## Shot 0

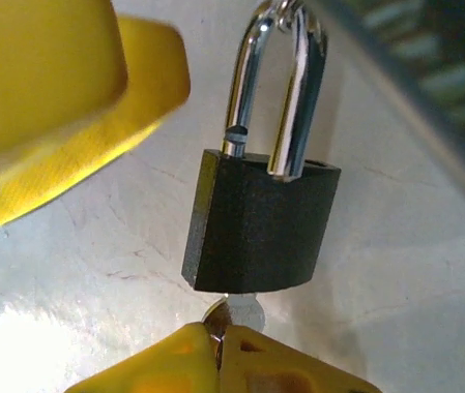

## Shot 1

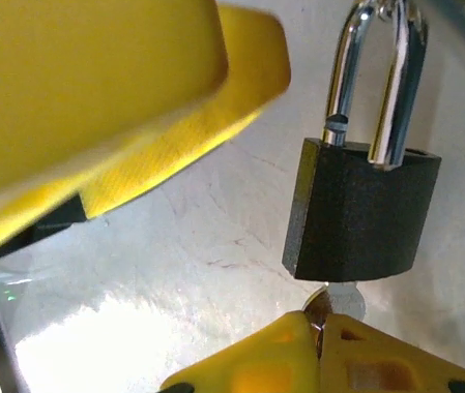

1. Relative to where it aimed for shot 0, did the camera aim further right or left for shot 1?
left
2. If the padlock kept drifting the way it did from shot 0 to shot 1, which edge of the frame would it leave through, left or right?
right
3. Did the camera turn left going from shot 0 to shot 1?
yes
